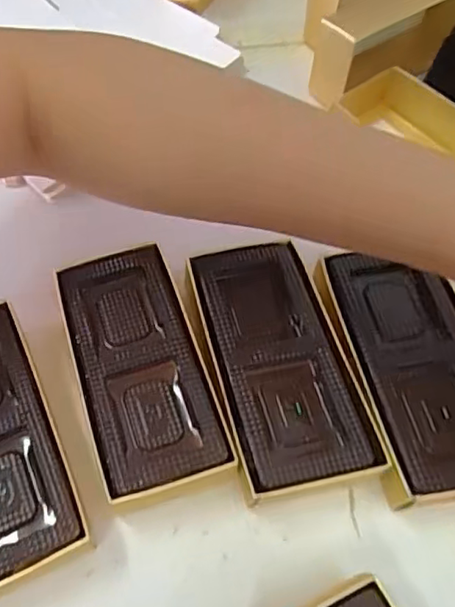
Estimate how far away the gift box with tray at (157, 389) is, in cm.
27.1
